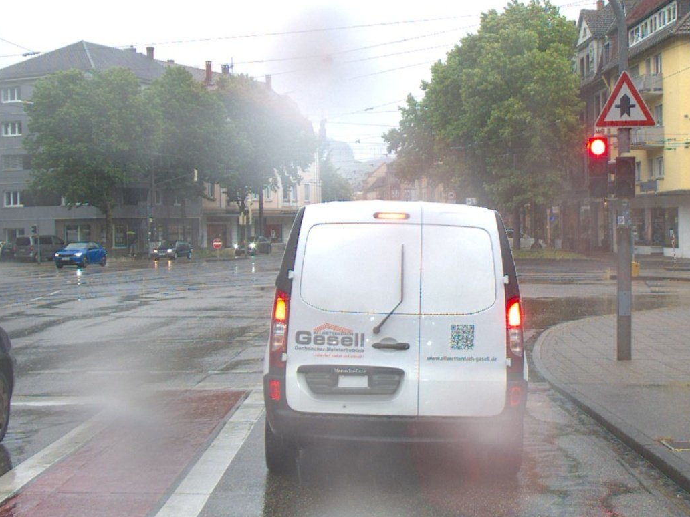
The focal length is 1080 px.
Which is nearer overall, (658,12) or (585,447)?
(585,447)

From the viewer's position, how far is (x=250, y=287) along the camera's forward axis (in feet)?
22.5

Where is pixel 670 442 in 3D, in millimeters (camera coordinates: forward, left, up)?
(8129, -2480, -1339)

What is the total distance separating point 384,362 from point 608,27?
641cm

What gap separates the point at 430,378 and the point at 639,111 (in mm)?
8880

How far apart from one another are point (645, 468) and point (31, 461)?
13.8ft

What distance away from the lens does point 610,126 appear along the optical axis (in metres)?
14.6

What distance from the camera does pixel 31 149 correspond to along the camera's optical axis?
8012 cm

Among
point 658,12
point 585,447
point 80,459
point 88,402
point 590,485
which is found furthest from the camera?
point 658,12

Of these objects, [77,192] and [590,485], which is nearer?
[590,485]

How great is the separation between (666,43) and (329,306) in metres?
6.42

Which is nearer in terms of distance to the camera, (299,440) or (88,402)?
(299,440)

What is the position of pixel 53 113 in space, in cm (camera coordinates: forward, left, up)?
(7976, 2122, 1008)

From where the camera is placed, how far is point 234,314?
685 cm

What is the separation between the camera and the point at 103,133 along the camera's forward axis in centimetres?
7696

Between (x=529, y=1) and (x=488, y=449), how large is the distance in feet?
21.2

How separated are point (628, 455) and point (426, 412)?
79.3 inches

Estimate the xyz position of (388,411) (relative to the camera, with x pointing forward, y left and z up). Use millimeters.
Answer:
(6795, -273, -919)

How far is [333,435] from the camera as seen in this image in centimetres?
679

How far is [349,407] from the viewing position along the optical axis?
22.5 ft

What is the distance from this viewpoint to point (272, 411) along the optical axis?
6.82 meters

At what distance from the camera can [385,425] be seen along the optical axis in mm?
6753

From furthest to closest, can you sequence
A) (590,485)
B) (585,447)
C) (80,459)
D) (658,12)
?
1. (658,12)
2. (585,447)
3. (80,459)
4. (590,485)
